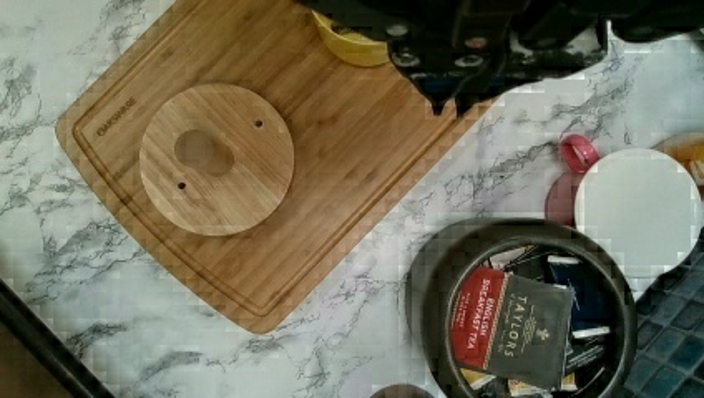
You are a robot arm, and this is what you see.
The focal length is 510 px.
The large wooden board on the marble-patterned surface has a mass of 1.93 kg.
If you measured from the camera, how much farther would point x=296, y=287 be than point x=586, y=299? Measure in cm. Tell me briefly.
The range offset of point x=296, y=287 beyond point x=586, y=299 is 10.4 centimeters.
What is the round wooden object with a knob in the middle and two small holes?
A wooden lid
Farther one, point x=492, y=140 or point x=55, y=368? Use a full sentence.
Depth comparison of point x=492, y=140 and point x=55, y=368: the farther is point x=492, y=140.
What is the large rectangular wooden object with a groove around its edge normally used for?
Chopping food
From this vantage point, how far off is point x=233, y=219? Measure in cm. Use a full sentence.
By my estimate, point x=233, y=219 is 47.5 centimeters from the camera.
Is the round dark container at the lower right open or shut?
Open
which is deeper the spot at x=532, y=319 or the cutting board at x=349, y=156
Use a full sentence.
Between the spot at x=532, y=319 and the cutting board at x=349, y=156, the object deeper in the scene is the cutting board.
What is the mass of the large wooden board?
The large wooden board has a mass of 1.93 kg.
